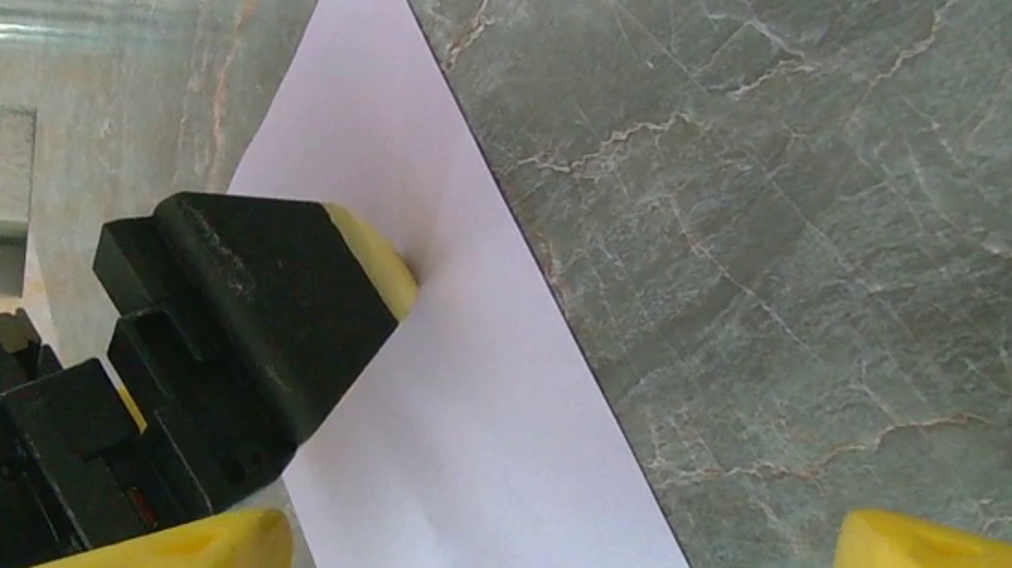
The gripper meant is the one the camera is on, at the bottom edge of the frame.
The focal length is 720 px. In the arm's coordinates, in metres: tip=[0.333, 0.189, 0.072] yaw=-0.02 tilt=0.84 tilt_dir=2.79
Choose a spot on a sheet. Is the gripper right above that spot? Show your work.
Sheet: at (484, 484)
Going straight down, the gripper lands at: (784, 426)
Offset right in the image ≈ -0.087 m
Offset up in the image ≈ -0.044 m
Image right, in the arm's axes = (cos(yaw), sin(yaw)) = (cos(-0.02), sin(-0.02)) = (1.000, -0.020)
Image up, in the arm's axes = (-sin(yaw), cos(yaw)) = (0.020, 1.000)
Move = offset right · image right + offset up · image up = -0.087 · (1.000, -0.020) + (-0.044) · (0.020, 1.000) = (-0.088, -0.042) m
Goal = tip + move = (0.333, 0.189) + (-0.088, -0.042) = (0.245, 0.147) m
Distance to move = √((-0.088)² + (-0.042)²) = 0.098 m
Lined up (within 0.02 m)? 0.098 ≥ 0.02, so no
